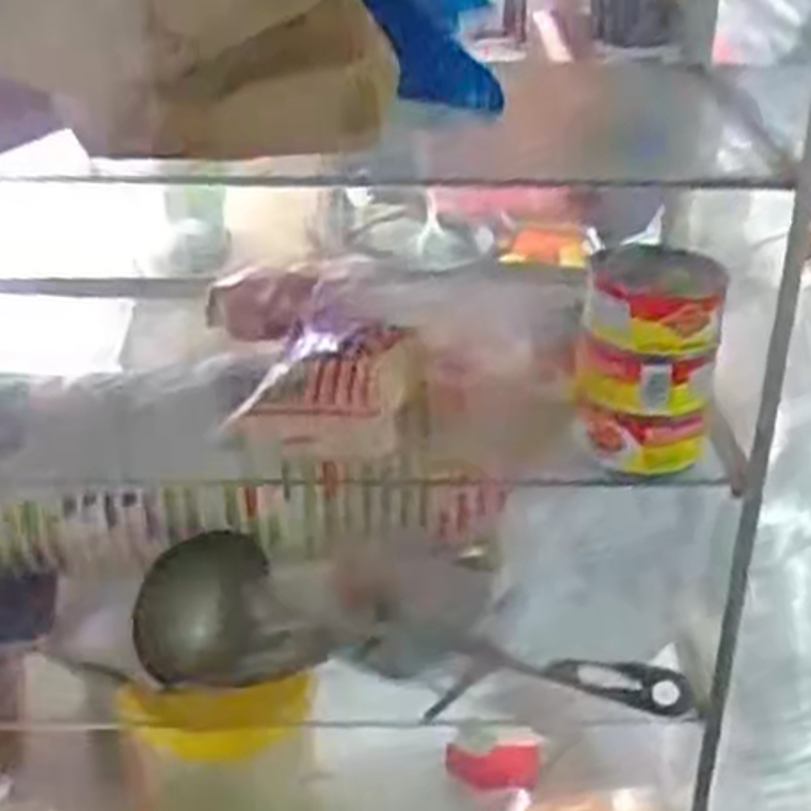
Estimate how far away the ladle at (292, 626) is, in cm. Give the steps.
Opposite edges: (131, 612), (686, 676)
True size ≈ 30.6 cm
Size in the image = √((686 − 131)² + (676 − 612)²) = 559 px
Focal length ≈ 1300 px
Depth = focal length × true size ÷ size in the image = 1300 × 30.6 ÷ 559 = 71.2 cm
